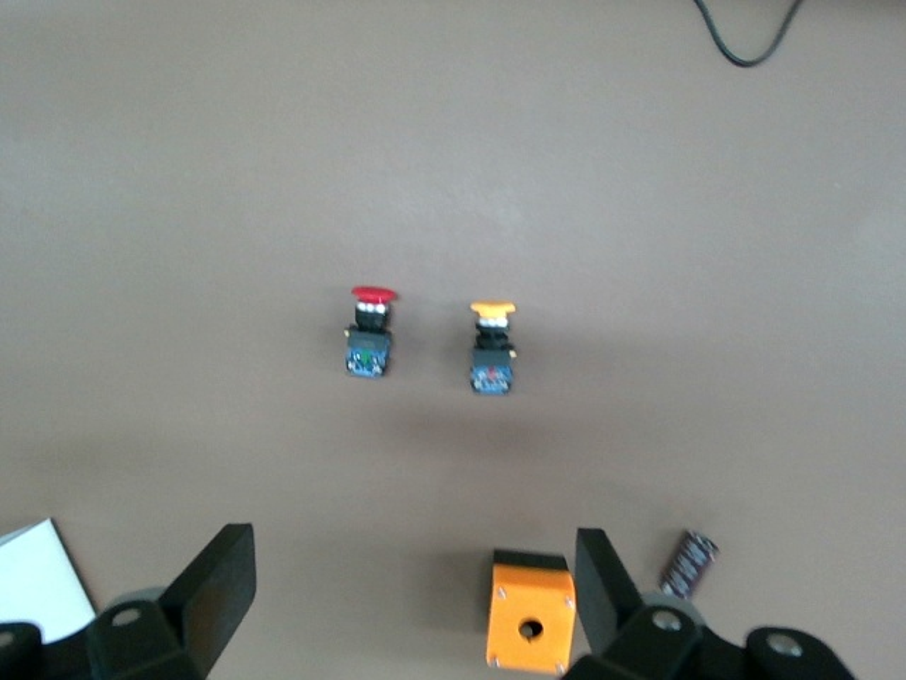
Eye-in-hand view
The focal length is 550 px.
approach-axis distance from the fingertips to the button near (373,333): 0.327 meters
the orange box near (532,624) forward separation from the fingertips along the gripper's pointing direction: 0.295 meters
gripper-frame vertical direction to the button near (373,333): Up
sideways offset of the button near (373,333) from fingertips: Left 0.060 meters
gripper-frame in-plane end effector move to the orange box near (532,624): Right 0.081 meters; down 0.226 meters
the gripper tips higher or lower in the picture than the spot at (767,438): Lower
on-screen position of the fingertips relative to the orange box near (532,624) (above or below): Above
